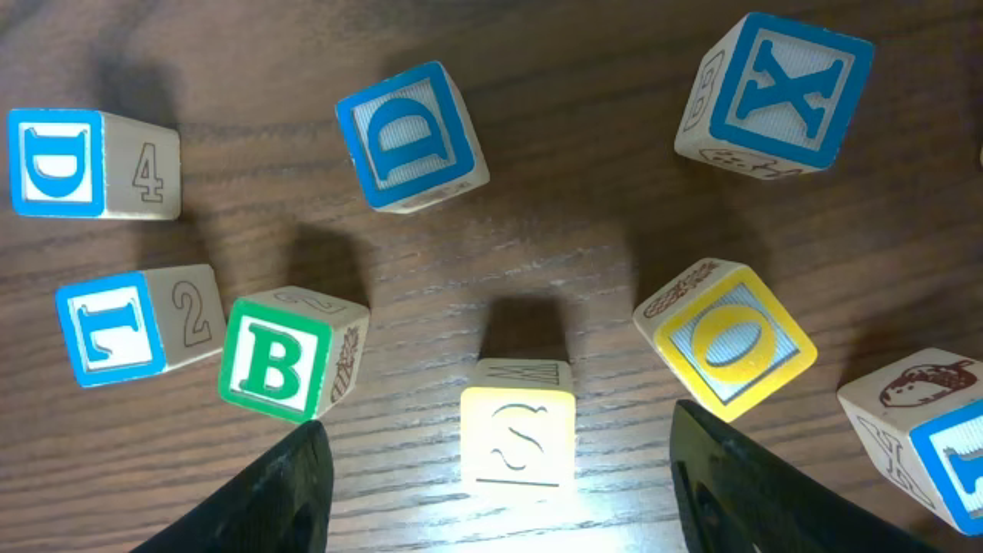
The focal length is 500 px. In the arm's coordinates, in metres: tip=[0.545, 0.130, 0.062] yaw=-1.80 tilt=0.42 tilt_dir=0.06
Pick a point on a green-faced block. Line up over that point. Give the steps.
Green-faced block: pixel (295, 338)
Going straight down, the gripper lands at: (503, 404)
Offset right in the image ≈ -0.056 m
Offset up in the image ≈ 0.017 m
Image right, in the arm's axes = (cos(yaw), sin(yaw)) = (cos(-1.80), sin(-1.80)) = (-0.227, -0.974)
Image up, in the arm's axes = (-sin(yaw), cos(yaw)) = (0.974, -0.227)
Move = offset right · image right + offset up · image up = -0.056 · (-0.227, -0.974) + 0.017 · (0.974, -0.227) = (0.029, 0.051) m
New position = tip + move = (0.545, 0.130) + (0.029, 0.051) = (0.574, 0.181) m
Length of the move = √(0.029² + 0.051²) = 0.059 m
Already lined up (within 0.02 m)? 0.059 ≥ 0.02, so no
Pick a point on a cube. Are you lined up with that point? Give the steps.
Cube: pixel (94, 160)
Going straight down, the gripper lands at: (503, 404)
Offset right in the image ≈ -0.115 m
Offset up in the image ≈ 0.066 m
Image right, in the arm's axes = (cos(yaw), sin(yaw)) = (cos(-1.80), sin(-1.80)) = (-0.227, -0.974)
Image up, in the arm's axes = (-sin(yaw), cos(yaw)) = (0.974, -0.227)
Move = offset right · image right + offset up · image up = -0.115 · (-0.227, -0.974) + 0.066 · (0.974, -0.227) = (0.090, 0.097) m
New position = tip + move = (0.545, 0.130) + (0.090, 0.097) = (0.635, 0.227) m
Length of the move = √(0.090² + 0.097²) = 0.132 m
Lined up (within 0.02 m)? 0.132 ≥ 0.02, so no
